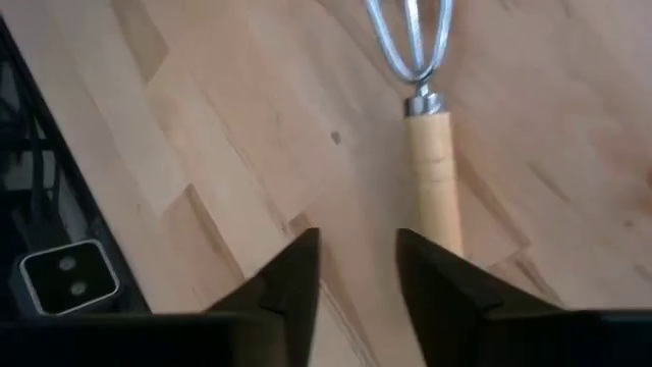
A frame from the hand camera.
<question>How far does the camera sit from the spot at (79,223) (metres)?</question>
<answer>0.245</answer>
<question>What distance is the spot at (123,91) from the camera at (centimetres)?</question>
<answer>22.3</answer>
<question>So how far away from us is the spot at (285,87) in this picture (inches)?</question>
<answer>6.5</answer>
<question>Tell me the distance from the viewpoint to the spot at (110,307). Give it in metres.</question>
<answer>0.221</answer>
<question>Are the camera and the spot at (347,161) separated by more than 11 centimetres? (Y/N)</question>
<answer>Y.</answer>
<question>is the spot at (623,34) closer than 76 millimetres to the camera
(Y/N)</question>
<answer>N.</answer>
